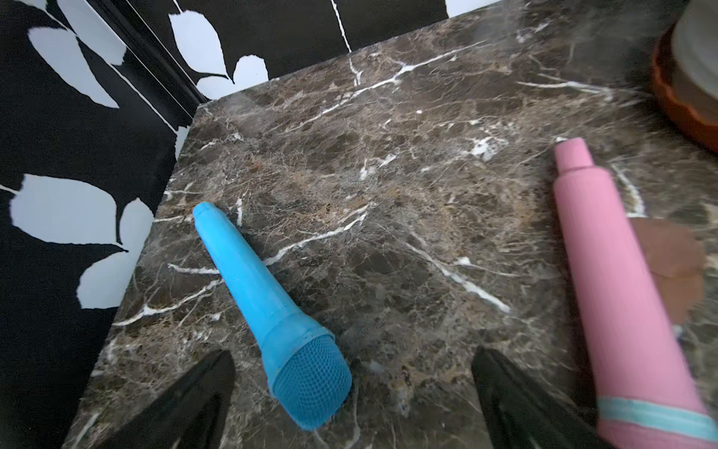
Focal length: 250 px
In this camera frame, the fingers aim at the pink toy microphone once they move down.
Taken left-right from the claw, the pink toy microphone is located 12.8 cm to the right.
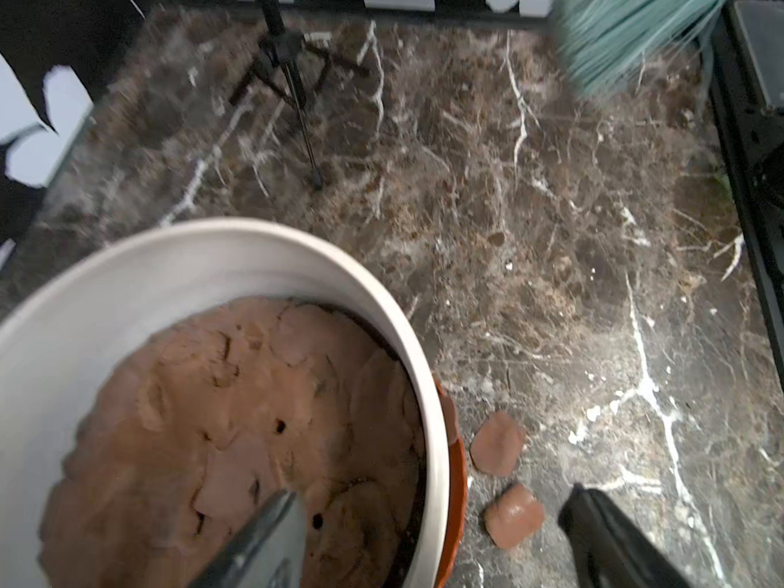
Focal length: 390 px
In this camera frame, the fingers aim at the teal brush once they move up.
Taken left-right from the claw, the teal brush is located 5.8 cm to the right.
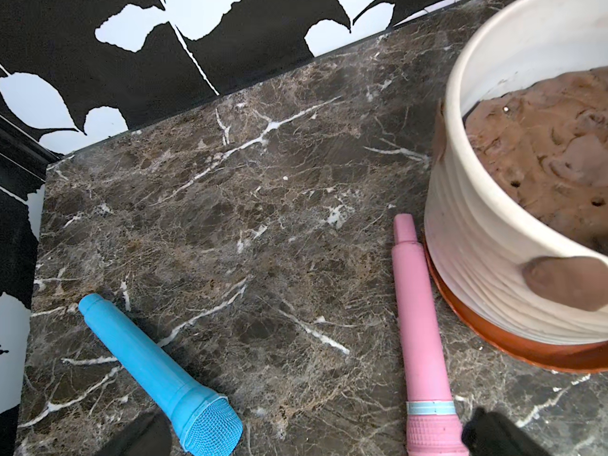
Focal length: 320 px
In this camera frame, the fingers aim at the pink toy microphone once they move down.
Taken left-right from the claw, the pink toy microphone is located 8.6 cm to the right.
